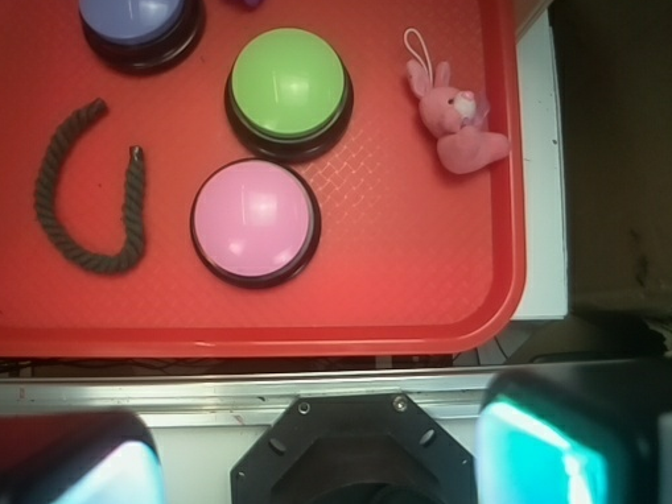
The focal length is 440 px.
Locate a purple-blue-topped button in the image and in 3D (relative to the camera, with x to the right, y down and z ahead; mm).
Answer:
(137, 4), at (-126, -159, 273)

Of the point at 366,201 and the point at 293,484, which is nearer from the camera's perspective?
the point at 293,484

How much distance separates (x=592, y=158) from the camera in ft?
1.00

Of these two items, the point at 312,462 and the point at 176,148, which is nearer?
the point at 312,462

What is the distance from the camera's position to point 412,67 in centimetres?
30.4

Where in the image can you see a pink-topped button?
[252, 215]

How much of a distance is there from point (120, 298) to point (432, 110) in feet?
0.80

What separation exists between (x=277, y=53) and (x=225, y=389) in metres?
0.22

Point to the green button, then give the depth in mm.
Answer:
(292, 82), 275 mm

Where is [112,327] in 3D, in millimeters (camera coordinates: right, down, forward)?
(-150, 50, 282)

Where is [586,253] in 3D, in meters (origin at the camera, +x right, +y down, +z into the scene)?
(0.173, 0.001, 0.299)

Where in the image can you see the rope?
[49,194]

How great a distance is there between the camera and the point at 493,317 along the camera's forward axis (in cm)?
28.5

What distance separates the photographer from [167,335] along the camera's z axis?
0.28m

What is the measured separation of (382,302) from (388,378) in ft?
0.16

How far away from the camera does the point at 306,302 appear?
28.9cm

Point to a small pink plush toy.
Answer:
(456, 122)

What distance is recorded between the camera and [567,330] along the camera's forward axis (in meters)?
0.30

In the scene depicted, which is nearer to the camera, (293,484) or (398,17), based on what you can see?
(293,484)

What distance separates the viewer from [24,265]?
284mm

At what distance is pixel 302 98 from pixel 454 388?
206mm

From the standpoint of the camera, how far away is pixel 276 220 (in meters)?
0.27
